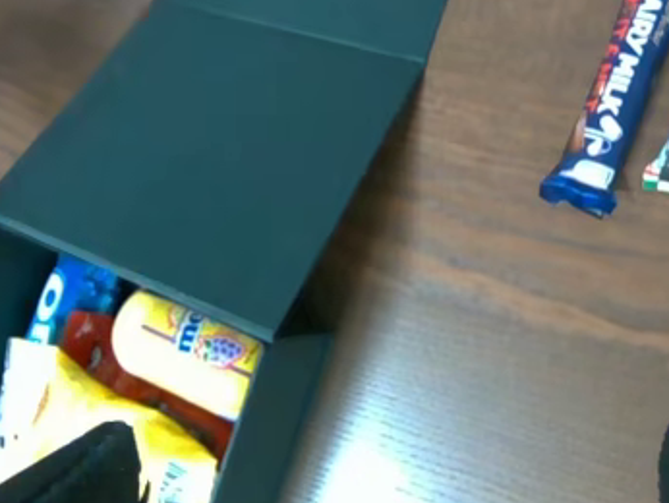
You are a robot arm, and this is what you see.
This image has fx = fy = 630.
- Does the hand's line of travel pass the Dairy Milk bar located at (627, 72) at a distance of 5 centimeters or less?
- No.
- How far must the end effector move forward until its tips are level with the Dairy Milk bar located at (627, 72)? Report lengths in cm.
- The Dairy Milk bar located at (627, 72): 24.8 centimeters.
